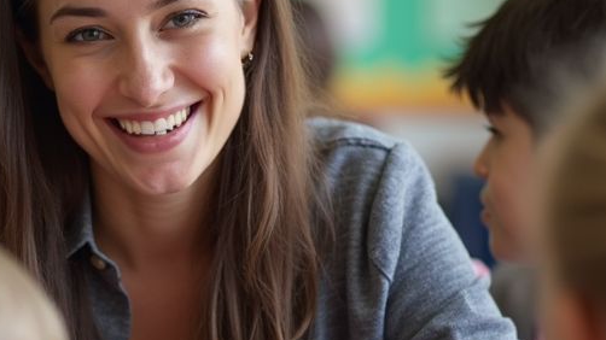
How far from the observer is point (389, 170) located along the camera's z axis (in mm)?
1693

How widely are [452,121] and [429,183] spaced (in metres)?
4.23

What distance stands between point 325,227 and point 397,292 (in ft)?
0.35

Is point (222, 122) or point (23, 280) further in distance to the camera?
point (222, 122)

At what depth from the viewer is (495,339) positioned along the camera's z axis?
5.21 feet

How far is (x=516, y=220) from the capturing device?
1753mm

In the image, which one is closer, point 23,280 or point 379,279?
point 23,280

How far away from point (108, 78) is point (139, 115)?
50 millimetres

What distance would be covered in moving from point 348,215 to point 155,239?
0.74ft

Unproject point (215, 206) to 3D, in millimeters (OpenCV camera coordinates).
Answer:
(-97, 41, 1724)

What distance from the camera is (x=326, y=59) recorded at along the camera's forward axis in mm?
3580

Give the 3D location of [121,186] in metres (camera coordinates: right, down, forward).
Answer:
(-0.20, 0.02, 1.73)

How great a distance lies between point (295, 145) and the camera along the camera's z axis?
1.70 metres

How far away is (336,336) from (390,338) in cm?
6

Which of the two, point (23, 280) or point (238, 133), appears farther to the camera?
point (238, 133)

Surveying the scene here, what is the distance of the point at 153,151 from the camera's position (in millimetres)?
1617

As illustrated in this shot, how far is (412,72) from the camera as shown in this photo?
5920 mm

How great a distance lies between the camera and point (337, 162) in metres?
1.72

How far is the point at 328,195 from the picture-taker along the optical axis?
1693 millimetres

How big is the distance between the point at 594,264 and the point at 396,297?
78cm

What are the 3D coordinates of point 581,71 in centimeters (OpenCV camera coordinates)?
(30, -11, 171)
